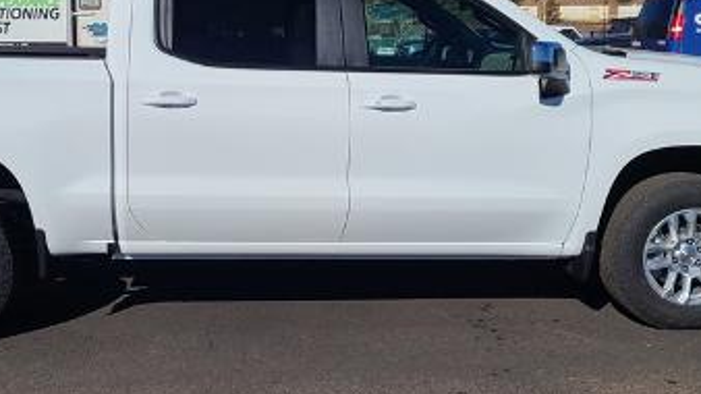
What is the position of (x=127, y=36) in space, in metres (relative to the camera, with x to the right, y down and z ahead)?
(-1.10, -0.79, 4.54)

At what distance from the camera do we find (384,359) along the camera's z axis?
4.55 metres

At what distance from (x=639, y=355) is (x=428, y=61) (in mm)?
1767

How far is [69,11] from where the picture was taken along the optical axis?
20.1m

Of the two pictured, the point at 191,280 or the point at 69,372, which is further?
the point at 191,280

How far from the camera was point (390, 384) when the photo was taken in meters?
4.26

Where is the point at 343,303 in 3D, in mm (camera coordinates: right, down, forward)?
(-46, 607, 5423)

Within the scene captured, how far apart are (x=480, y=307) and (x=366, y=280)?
78 centimetres

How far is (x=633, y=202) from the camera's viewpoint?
498cm

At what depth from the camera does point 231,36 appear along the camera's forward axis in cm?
464

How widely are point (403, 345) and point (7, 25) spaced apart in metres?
17.8

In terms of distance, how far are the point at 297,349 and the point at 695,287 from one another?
215 cm

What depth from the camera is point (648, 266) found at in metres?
5.03

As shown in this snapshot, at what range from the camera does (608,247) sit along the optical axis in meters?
5.00

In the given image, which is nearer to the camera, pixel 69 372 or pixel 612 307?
pixel 69 372

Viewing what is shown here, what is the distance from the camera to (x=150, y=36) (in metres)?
4.56

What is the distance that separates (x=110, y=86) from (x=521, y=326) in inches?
97.7

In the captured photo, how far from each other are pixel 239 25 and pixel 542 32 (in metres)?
1.52

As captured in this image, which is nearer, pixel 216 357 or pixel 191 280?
pixel 216 357

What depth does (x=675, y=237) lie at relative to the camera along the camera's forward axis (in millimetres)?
5037

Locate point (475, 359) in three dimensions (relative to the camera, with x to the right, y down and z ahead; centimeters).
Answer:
(59, 78, 461)
